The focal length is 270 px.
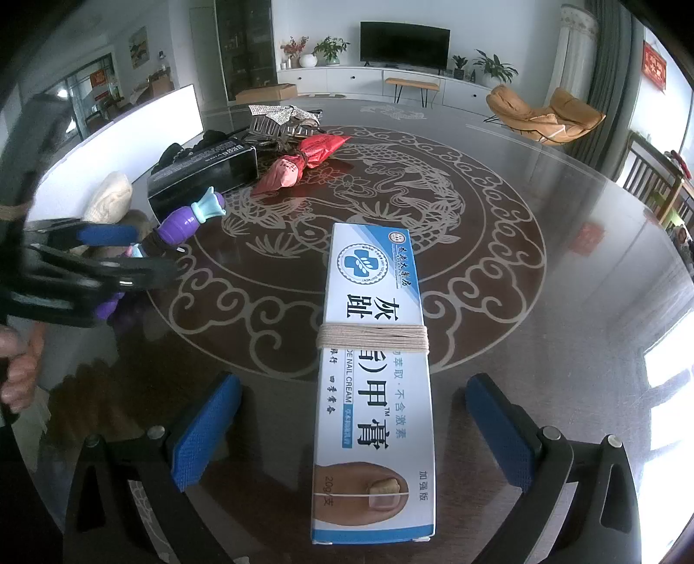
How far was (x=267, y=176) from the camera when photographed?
20.5 cm

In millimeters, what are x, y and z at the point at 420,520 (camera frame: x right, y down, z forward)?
(22, 73, 63)

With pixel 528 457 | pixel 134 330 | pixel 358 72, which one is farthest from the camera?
pixel 358 72

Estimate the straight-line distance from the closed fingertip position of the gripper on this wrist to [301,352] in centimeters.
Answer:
2.9

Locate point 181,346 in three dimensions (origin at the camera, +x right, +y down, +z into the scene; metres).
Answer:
(-0.100, 0.029, 0.134)

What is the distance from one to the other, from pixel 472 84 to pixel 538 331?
2806mm

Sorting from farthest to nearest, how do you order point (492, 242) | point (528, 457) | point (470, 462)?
point (492, 242) → point (470, 462) → point (528, 457)

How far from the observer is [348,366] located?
100mm

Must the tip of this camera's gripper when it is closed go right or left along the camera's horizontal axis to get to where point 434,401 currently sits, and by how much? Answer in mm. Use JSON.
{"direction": "right", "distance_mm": 39}

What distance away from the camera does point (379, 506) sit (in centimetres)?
6.7

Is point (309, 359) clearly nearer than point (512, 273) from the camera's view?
Yes

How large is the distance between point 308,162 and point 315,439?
0.763ft

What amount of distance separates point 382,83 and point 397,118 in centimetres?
254.2

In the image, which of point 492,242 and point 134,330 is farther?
point 492,242

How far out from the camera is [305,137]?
246mm

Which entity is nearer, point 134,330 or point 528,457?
point 528,457

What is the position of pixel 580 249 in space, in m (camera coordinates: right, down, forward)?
(0.225, -0.048, 0.189)

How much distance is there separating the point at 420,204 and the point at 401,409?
0.173 metres

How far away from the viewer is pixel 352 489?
71 mm

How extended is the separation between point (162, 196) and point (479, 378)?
26.8 cm

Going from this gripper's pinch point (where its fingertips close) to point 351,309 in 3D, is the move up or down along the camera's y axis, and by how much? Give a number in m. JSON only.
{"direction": "up", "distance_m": 0.031}

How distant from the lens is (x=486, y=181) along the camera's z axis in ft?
0.804

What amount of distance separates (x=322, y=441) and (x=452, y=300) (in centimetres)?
11.1

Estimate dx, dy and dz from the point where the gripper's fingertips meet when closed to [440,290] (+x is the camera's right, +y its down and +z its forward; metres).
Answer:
(0.053, -0.041, 0.028)

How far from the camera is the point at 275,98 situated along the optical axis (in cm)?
212.6

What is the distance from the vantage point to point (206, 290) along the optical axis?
0.517 feet

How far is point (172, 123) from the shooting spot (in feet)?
0.941
